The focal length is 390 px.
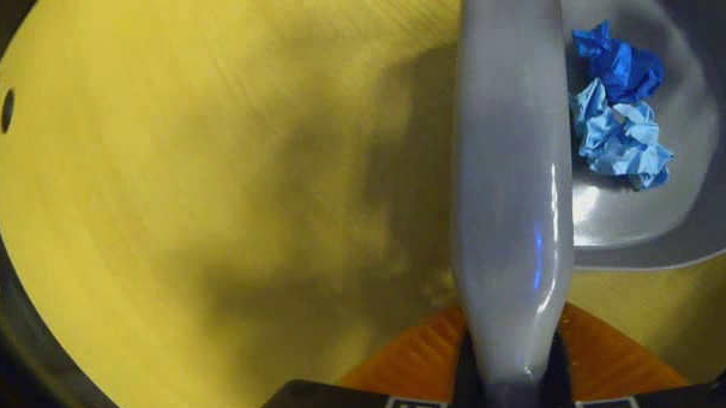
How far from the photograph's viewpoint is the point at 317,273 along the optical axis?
7.92 inches

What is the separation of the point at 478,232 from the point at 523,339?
0.037m

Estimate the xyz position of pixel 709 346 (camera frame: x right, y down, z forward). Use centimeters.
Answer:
(18.7, 11.5, 14.7)

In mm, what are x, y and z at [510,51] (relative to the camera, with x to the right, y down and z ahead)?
(42, -51, 98)

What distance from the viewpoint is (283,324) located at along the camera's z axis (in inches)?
8.29

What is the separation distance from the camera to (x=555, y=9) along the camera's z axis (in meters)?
0.096

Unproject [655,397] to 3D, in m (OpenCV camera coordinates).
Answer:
(0.059, 0.057, 0.061)

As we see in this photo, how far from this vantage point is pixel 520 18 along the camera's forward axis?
0.320ft

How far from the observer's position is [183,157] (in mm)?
220

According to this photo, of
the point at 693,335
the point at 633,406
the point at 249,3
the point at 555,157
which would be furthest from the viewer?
the point at 249,3

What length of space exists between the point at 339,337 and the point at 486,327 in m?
0.121

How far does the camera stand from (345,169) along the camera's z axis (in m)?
0.196

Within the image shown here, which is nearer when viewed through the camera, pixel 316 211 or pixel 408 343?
pixel 408 343

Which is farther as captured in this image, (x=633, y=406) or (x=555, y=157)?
(x=555, y=157)

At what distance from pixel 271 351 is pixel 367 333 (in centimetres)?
6.7

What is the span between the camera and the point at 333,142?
0.646 ft

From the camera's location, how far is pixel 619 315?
0.163m

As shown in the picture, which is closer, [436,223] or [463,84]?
[463,84]

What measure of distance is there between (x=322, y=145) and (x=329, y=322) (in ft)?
0.345

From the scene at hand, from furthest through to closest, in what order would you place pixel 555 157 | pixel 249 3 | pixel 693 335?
pixel 249 3, pixel 693 335, pixel 555 157

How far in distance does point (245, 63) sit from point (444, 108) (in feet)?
0.409

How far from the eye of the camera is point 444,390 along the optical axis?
0.306ft

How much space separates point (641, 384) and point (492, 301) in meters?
0.050
